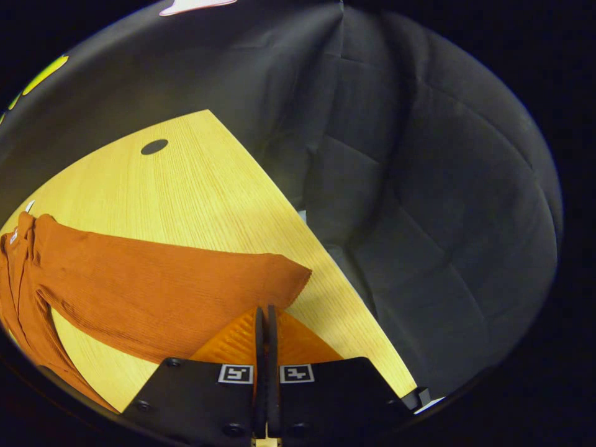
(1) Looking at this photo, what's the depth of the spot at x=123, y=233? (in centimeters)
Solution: 15.5cm.
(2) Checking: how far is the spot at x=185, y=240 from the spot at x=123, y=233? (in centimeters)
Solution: 8.3cm.
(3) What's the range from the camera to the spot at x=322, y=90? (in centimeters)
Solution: 48.3cm.
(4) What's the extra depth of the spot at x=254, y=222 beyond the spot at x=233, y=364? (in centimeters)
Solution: 12.7cm.
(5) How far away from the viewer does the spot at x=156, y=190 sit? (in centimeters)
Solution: 19.7cm.
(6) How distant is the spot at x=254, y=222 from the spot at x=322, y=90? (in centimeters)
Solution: 56.4cm.
